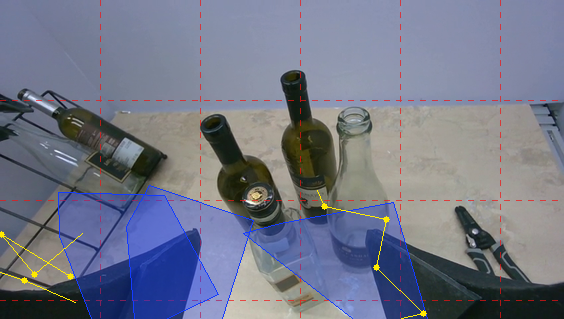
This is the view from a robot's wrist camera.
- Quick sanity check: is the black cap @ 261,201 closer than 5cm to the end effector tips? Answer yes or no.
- No
